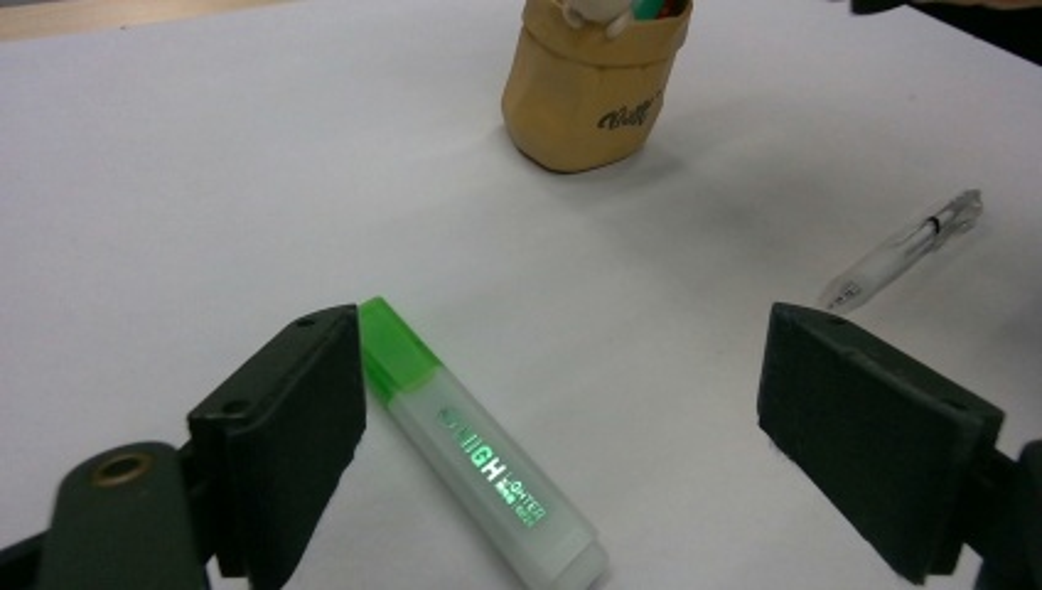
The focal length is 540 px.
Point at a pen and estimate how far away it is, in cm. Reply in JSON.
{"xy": [900, 247], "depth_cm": 26.4}
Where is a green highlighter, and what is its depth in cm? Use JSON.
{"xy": [477, 458], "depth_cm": 16.5}
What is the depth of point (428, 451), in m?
0.170
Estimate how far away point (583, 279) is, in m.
0.236
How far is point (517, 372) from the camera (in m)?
0.202
